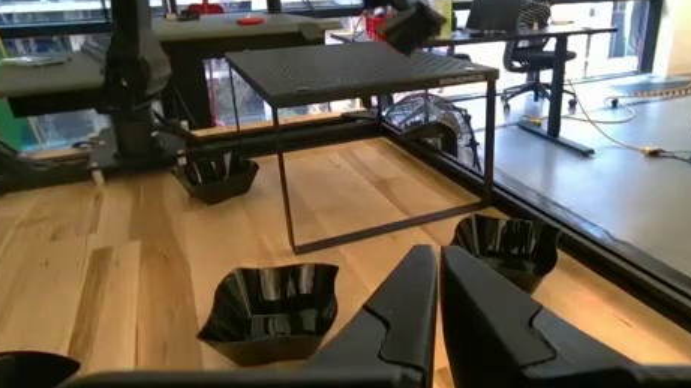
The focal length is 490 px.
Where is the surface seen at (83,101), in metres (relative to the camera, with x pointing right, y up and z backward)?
(-0.527, 0.189, -1.035)

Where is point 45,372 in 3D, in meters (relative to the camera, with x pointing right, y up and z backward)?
(-0.190, -0.114, -0.333)

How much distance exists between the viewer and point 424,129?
718 mm

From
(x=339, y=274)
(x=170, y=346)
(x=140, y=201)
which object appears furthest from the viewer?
(x=140, y=201)

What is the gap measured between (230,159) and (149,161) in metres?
0.14

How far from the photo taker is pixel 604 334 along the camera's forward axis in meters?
0.33

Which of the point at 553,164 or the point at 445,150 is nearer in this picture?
the point at 445,150

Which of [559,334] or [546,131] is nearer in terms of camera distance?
[559,334]

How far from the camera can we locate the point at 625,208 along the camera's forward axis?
90.18 inches

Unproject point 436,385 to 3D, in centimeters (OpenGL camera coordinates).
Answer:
(5.8, -12.1, -30.5)

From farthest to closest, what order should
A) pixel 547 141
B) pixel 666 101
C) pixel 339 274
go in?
pixel 666 101, pixel 547 141, pixel 339 274

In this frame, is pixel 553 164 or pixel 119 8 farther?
pixel 553 164

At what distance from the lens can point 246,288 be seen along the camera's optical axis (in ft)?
1.22

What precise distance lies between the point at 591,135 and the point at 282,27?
2870 mm

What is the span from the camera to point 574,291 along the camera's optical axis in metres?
0.38

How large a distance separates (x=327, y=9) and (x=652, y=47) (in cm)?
341.2

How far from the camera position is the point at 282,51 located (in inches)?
26.03

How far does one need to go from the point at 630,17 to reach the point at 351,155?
5.02 meters

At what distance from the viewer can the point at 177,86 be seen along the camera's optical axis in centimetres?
110.1

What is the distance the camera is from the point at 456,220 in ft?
1.67

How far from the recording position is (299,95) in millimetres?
415

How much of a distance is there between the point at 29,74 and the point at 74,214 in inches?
28.46

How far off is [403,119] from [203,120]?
21.36 inches
